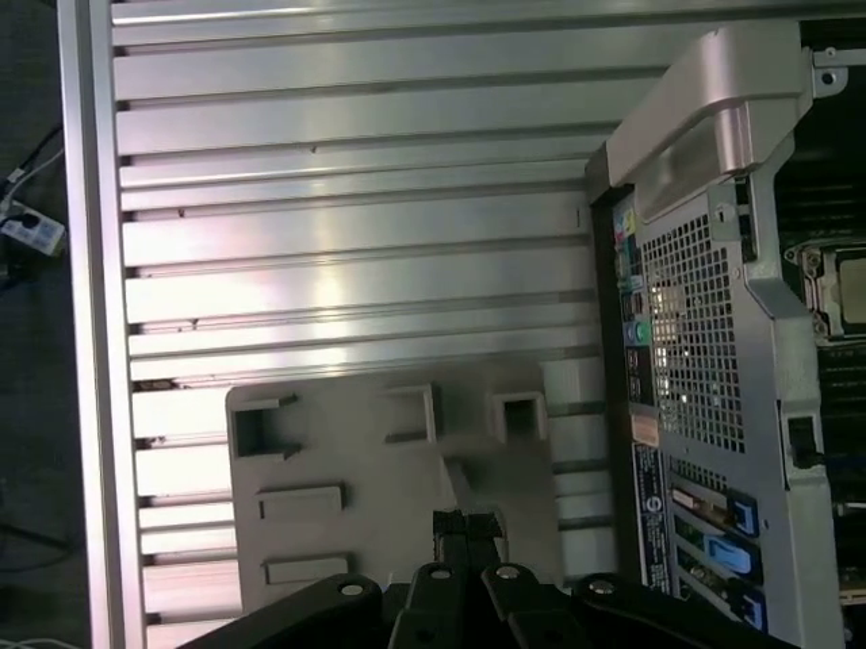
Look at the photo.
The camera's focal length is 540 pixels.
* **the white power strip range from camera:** 1166 millimetres
